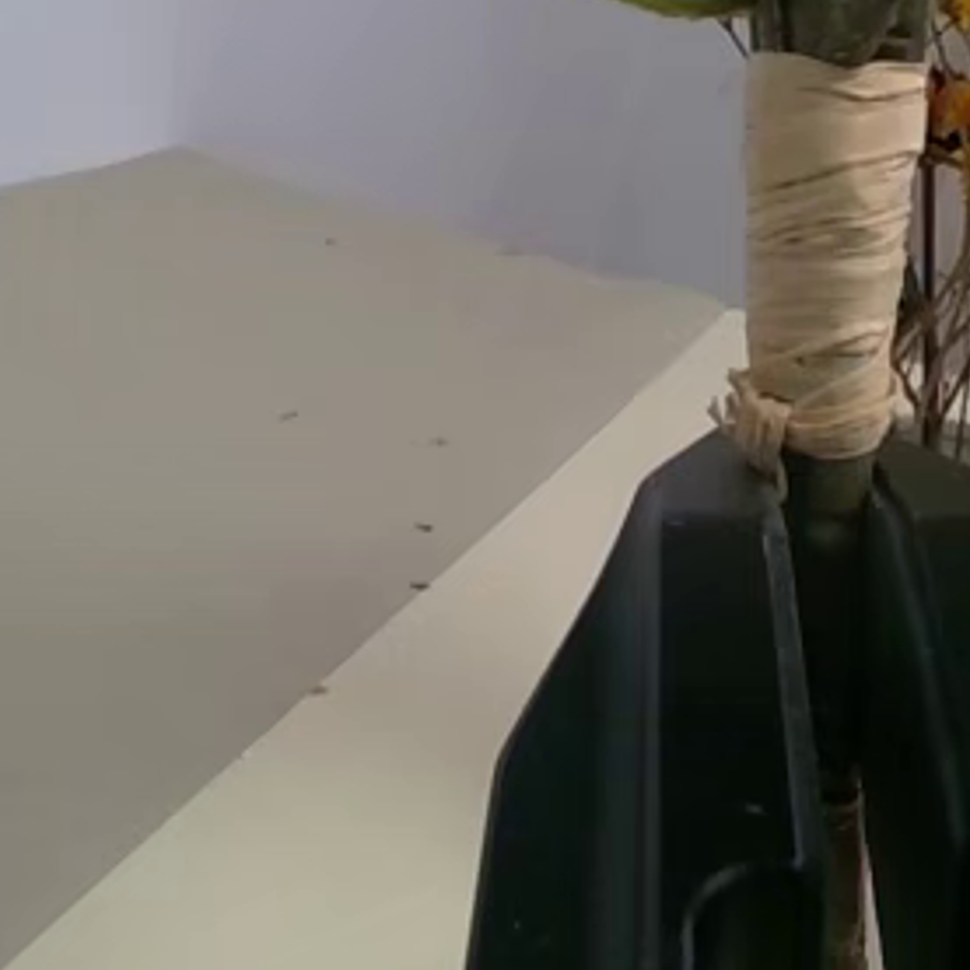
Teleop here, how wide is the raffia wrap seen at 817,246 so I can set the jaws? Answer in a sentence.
The estimated width of the raffia wrap seen at 817,246 is 1.0cm.
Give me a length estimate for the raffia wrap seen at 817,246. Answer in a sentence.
Taking its longest dimension, the raffia wrap seen at 817,246 measures about 2.5cm.
